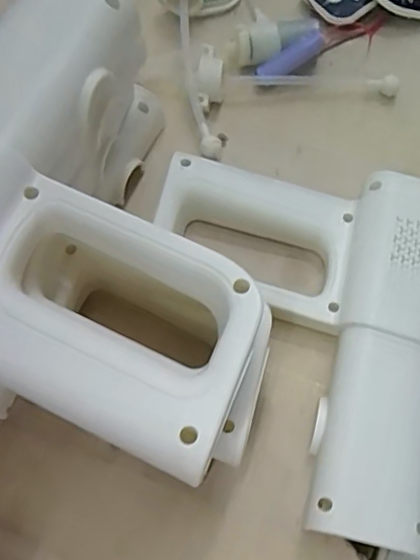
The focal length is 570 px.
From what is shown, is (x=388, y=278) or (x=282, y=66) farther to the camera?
(x=282, y=66)

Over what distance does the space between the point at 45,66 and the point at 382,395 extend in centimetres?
23.8

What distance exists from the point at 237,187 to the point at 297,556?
211 mm

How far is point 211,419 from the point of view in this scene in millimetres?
224

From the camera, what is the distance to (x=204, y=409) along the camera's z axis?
0.734 feet

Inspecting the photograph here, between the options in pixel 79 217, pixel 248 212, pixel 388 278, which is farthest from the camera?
pixel 248 212

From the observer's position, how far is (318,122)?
0.387 m

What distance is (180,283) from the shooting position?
0.801ft

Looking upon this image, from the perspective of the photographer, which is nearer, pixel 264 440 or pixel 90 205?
pixel 90 205

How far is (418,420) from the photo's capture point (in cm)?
31.4

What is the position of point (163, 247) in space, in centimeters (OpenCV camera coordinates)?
(-1.9, -1.3, 24.1)

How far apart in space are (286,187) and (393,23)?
166 mm

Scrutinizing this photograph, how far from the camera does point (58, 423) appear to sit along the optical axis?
324 millimetres

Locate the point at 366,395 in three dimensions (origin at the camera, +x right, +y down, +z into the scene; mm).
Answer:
(87, 64, 311)

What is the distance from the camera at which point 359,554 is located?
28.5 centimetres

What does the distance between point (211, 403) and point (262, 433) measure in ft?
0.363

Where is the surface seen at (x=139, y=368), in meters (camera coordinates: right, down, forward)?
(-0.027, 0.035, 0.226)

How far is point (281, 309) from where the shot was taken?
0.327 meters

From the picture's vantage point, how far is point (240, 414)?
10.81 inches

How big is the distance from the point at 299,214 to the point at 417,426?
141mm

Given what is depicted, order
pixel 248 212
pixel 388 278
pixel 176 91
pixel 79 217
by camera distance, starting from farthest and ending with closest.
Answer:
pixel 176 91 → pixel 248 212 → pixel 388 278 → pixel 79 217

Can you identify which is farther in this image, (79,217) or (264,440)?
(264,440)

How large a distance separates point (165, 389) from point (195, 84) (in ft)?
0.777
